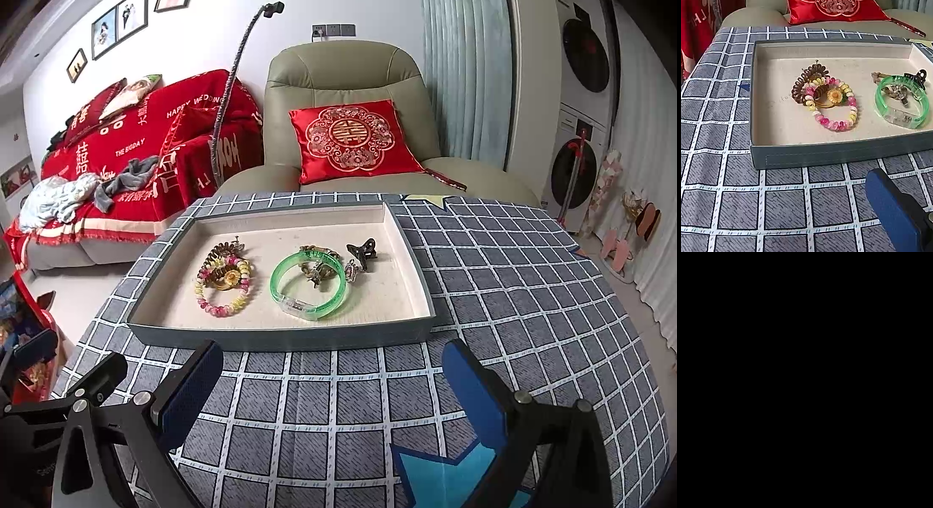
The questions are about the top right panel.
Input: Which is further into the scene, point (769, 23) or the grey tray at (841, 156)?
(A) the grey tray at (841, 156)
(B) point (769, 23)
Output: B
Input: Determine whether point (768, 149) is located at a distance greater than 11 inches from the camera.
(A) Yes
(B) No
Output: B
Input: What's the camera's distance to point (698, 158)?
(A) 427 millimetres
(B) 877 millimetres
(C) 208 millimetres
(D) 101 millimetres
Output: C
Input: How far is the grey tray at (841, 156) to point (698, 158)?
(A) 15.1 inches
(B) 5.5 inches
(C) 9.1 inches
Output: B
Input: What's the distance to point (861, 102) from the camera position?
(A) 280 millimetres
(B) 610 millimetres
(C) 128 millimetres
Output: A
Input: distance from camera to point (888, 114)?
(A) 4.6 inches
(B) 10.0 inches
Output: B
